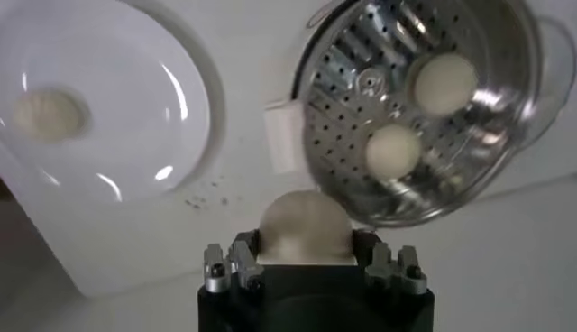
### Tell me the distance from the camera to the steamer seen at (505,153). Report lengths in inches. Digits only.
15.7

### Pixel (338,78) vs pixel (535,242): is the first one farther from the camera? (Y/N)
N

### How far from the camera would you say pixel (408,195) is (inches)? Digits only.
17.5

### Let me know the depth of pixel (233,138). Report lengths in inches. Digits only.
21.0

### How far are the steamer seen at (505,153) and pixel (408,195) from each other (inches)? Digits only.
5.3

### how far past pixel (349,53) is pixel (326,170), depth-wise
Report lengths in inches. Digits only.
2.7

